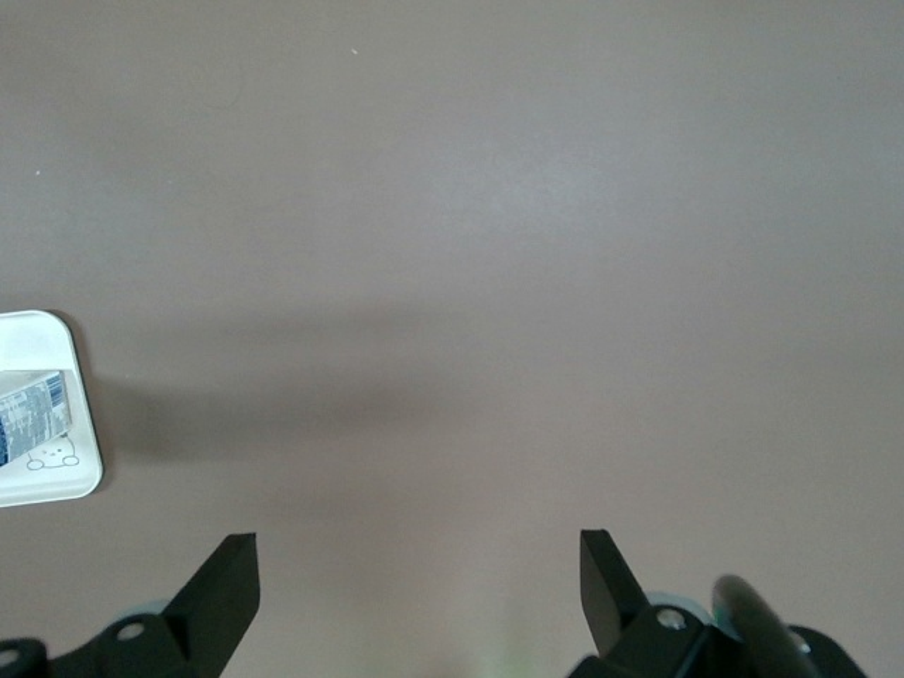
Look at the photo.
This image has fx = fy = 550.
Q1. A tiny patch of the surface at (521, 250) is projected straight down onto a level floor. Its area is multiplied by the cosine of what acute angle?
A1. 0 deg.

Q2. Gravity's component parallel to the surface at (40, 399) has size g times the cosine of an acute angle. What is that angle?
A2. 0 deg.

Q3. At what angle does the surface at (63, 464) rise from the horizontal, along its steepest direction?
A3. 1 deg.

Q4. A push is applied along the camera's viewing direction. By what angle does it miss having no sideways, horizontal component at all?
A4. 10 deg.

